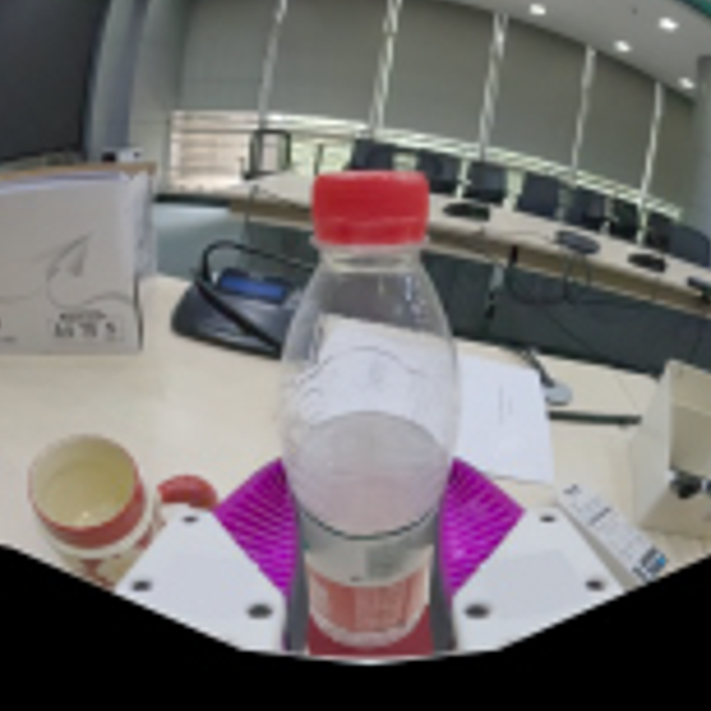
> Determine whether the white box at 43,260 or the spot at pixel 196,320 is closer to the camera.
The white box at 43,260.
